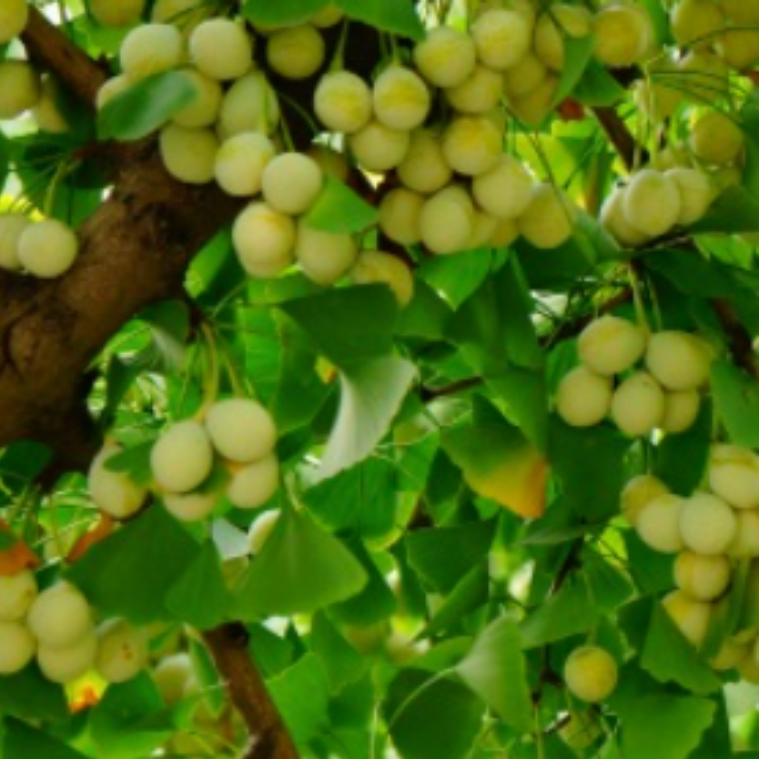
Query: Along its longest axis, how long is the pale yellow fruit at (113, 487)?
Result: 3 centimeters
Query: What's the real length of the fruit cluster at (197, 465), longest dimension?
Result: 7 centimeters
